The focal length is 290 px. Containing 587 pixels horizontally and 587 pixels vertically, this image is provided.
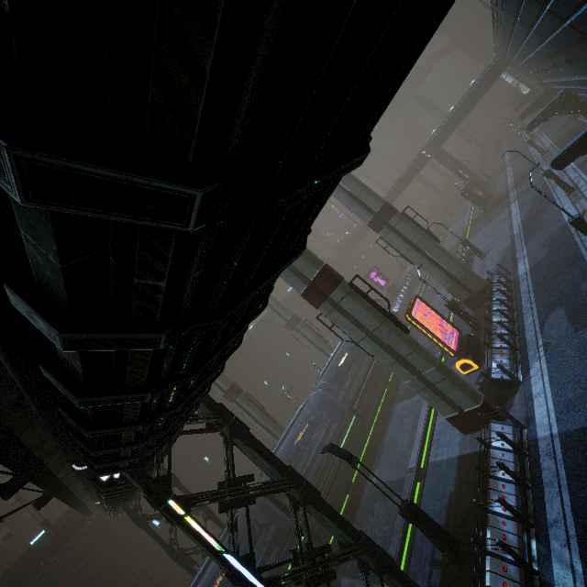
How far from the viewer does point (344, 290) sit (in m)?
13.1

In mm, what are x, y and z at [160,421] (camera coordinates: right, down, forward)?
(-2224, 2132, 4891)

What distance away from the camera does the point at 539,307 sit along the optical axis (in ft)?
52.2

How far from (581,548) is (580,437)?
10.9 feet

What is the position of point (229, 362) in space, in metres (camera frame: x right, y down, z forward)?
(-8.70, 9.45, 40.06)

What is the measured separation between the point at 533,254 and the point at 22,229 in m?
26.3

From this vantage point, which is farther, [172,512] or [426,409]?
[426,409]

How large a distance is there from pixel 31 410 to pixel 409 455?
19088mm

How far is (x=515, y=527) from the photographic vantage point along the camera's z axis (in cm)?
899

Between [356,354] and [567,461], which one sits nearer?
[567,461]

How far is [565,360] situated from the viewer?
480 inches

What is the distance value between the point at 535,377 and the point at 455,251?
32.1 metres

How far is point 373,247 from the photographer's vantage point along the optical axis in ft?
246

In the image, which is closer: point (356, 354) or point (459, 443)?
point (459, 443)

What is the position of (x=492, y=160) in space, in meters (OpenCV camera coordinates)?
(42.07, -28.08, 62.19)

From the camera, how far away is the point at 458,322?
22.6 metres

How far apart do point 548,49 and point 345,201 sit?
13797 millimetres

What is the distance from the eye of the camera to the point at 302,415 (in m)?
39.3

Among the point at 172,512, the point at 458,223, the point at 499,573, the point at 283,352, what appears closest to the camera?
the point at 172,512

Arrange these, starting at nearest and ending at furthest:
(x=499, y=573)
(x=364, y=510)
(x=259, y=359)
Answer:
(x=499, y=573)
(x=364, y=510)
(x=259, y=359)

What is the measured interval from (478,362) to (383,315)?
25.7ft

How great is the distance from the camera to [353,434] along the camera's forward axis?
70.4ft

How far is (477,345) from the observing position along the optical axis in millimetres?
17562
